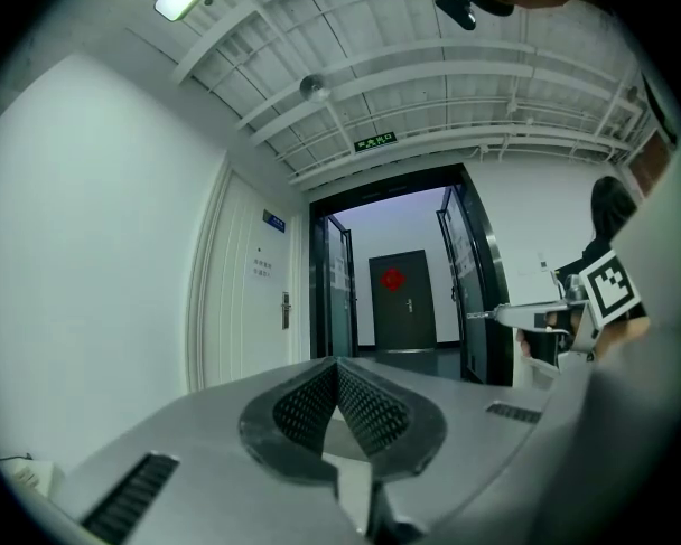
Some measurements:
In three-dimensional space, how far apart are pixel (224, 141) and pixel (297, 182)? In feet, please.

About 3.3 ft

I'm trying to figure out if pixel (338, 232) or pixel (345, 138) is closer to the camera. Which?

Pixel (345, 138)

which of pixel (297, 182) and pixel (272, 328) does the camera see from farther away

Pixel (297, 182)

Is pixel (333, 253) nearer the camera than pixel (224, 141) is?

No

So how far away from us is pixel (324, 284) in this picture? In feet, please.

About 6.1 ft

